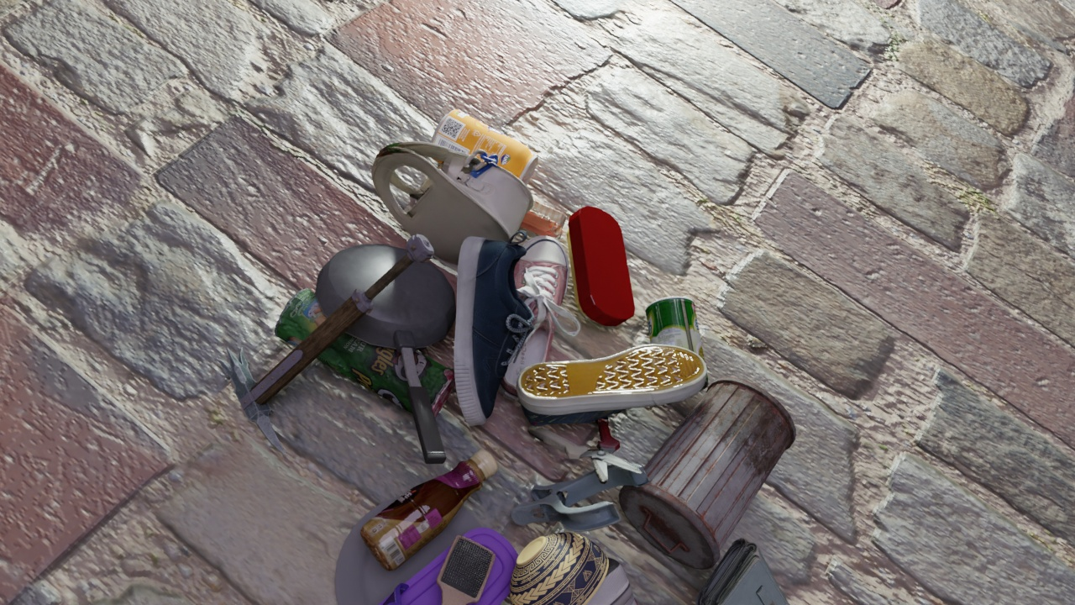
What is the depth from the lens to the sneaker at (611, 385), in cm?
93.8
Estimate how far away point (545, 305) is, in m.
0.955
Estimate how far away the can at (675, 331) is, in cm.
102.1
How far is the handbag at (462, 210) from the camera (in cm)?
98.7
